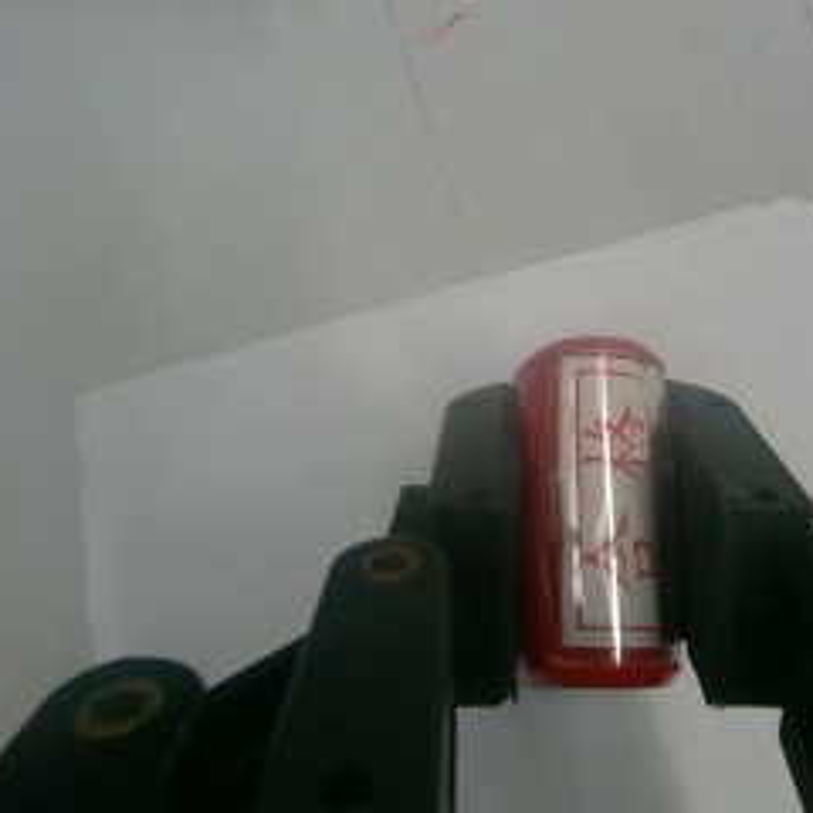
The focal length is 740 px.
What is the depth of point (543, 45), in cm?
16.4
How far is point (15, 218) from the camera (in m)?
0.148
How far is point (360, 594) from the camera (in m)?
0.066
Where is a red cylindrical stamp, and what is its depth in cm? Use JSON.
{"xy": [587, 384], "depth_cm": 9.4}
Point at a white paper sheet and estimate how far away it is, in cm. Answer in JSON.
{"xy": [255, 448], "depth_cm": 13.4}
